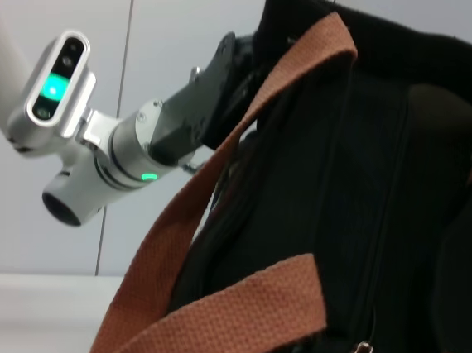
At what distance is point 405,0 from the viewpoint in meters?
0.834

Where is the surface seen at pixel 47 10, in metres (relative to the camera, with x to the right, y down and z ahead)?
(-0.279, -0.247, 0.752)

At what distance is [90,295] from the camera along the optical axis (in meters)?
0.789

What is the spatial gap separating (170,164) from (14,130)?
107 mm

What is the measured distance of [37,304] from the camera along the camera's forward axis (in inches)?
28.92

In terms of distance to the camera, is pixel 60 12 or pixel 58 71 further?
pixel 60 12

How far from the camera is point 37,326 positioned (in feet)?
2.219

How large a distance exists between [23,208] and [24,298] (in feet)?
0.449

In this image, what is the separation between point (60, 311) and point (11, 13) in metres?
0.435

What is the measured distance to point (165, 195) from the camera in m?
0.866

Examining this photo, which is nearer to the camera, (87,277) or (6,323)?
(6,323)

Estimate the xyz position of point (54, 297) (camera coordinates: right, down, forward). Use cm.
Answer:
(-27.5, 18.3, 76.6)

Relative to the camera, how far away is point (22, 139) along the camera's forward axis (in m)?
0.342

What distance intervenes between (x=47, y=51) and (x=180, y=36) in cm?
52.5

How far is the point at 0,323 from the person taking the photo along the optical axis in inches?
26.40

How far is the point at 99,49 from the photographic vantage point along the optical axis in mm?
792

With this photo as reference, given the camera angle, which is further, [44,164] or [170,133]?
[44,164]

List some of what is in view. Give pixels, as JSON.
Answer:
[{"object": "zipper", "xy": [385, 218]}]
